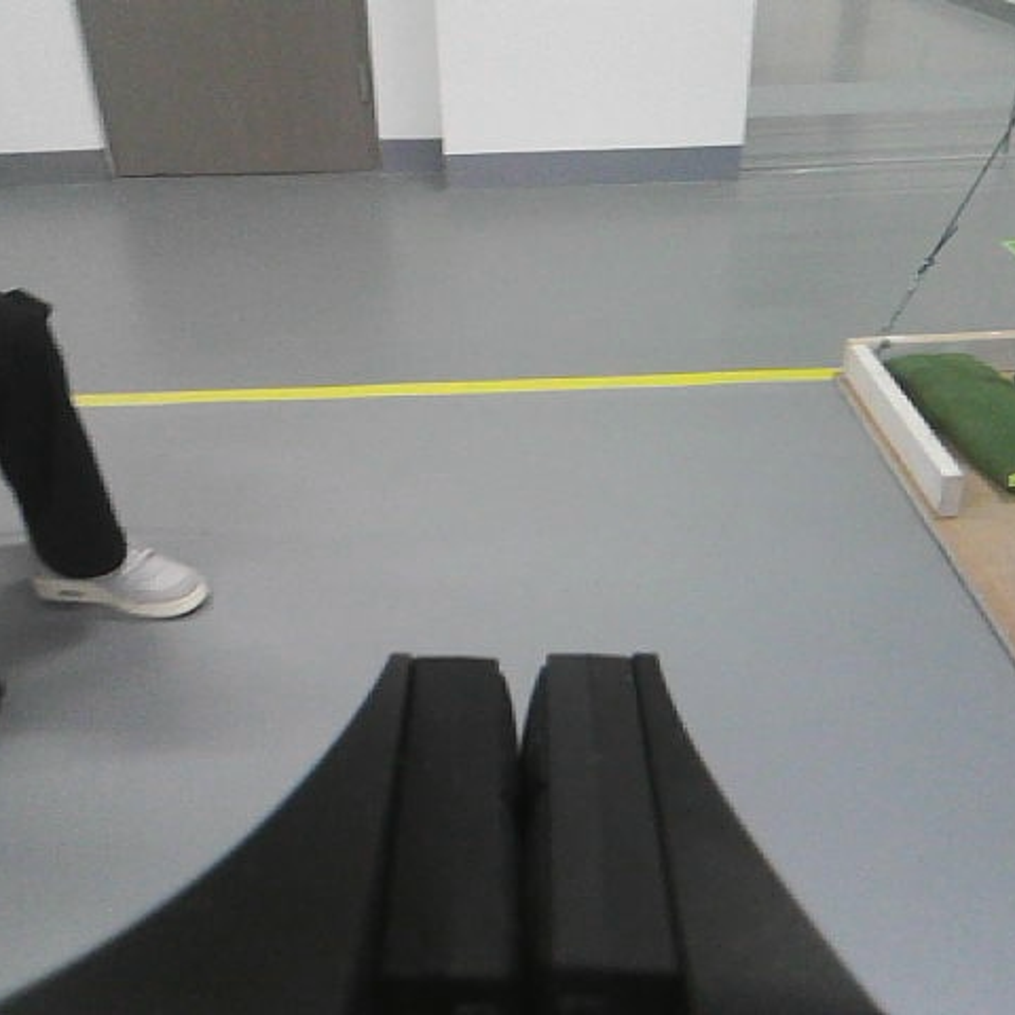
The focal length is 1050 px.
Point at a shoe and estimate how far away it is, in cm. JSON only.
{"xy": [155, 586], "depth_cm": 155.7}
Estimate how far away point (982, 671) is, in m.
1.411
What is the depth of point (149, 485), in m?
1.908
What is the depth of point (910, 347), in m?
2.091
